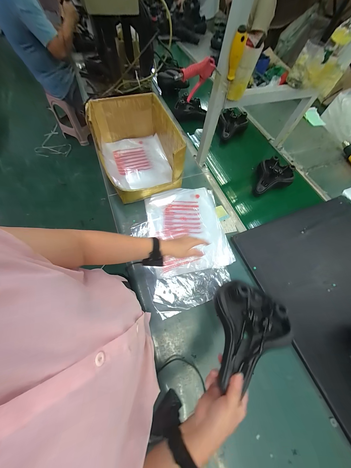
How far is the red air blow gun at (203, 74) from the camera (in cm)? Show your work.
Edges: (215, 66), (186, 99)
Real span: about 15.2 cm
Apparent span = sqrt((215 - 186)^2 + (99 - 66)^2) = 44 px
Focal length: about 150 px
Depth = focal length * real span / apparent span = 150 * 15.2 / 44 = 51.8 cm
